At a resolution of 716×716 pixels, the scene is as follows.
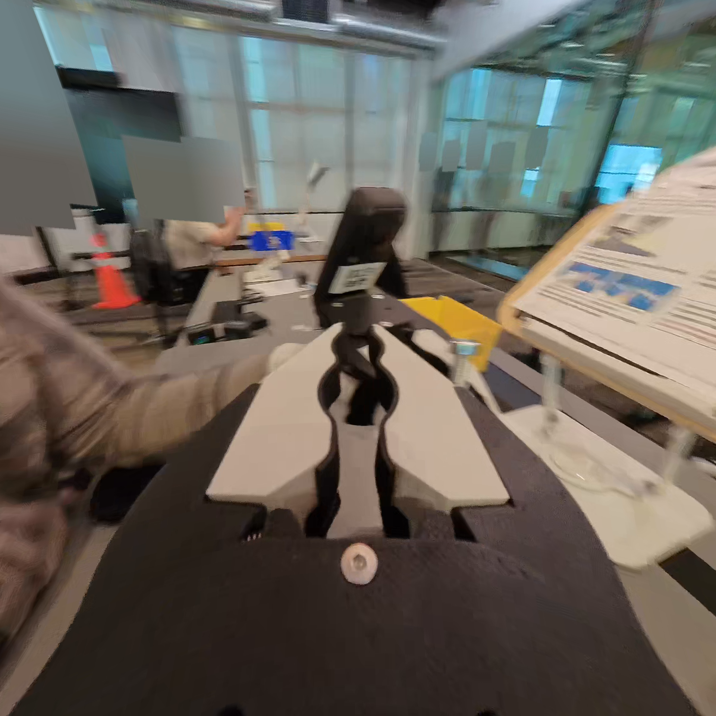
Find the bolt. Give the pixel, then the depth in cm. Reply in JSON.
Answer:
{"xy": [463, 358], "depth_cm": 17.2}

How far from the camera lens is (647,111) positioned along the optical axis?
3575 millimetres

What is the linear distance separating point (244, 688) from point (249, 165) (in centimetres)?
553.8

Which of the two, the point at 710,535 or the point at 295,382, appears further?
the point at 710,535

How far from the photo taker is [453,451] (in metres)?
0.074

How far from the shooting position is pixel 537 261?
4517 millimetres

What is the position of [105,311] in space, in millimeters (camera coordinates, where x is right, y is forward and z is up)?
(-2578, 3070, 471)

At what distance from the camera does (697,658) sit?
0.236m

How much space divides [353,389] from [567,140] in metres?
6.624

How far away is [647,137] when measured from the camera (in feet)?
12.010

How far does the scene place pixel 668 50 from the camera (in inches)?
121.89

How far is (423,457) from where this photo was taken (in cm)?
7.3

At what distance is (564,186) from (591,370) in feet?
20.010

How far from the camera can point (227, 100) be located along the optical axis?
4.056 metres

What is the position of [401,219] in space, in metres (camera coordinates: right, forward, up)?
(0.029, 0.201, 0.092)

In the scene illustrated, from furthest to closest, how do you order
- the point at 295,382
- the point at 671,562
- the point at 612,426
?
the point at 612,426 → the point at 671,562 → the point at 295,382

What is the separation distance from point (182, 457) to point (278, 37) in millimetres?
5772

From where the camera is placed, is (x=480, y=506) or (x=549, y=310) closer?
(x=480, y=506)
